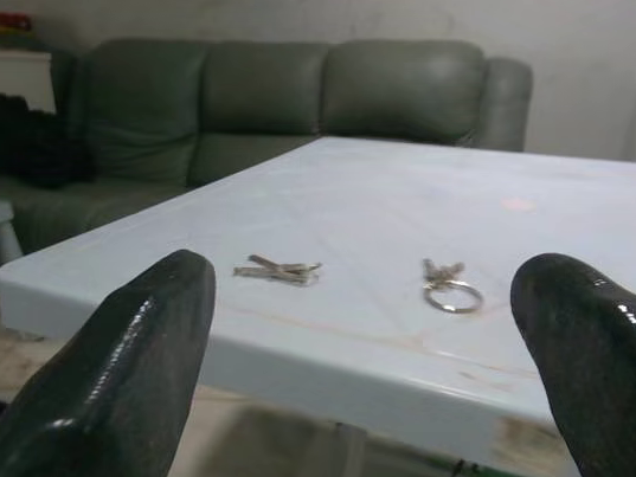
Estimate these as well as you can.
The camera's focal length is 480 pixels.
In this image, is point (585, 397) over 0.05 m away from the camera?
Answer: Yes
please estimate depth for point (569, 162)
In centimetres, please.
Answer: 85.1 cm.
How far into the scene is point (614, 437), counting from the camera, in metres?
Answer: The depth is 0.069 m.
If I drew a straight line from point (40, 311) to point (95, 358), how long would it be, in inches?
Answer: It comes to 13.0 in.
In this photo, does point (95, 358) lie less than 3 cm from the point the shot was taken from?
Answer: No
